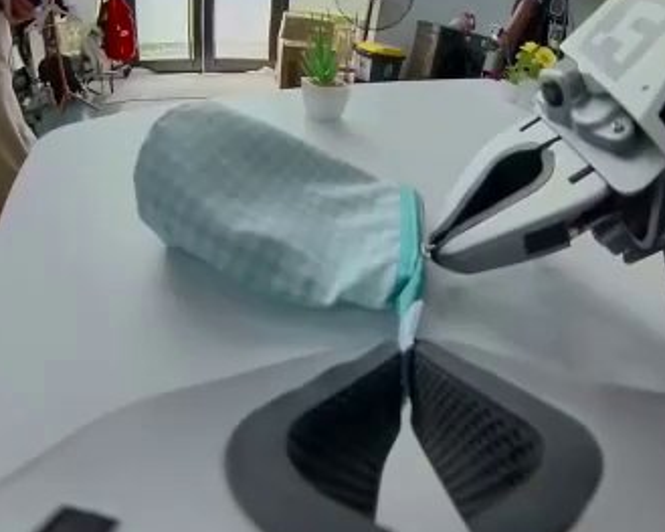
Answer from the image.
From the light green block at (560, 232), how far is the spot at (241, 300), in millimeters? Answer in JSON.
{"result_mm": null}

How far does the pouch at (281, 213) lie from the point of view of this shot, in millimeters? Answer in JSON.
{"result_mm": 191}

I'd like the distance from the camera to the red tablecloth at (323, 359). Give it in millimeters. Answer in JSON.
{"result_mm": null}

How far is the spot at (381, 233) from me, looking through this camera, in millimeters? Answer in JSON.
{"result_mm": 206}

Is the spot at (174, 45) in front of the spot at (649, 201), as seen from the camera? Answer in JSON.
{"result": false}

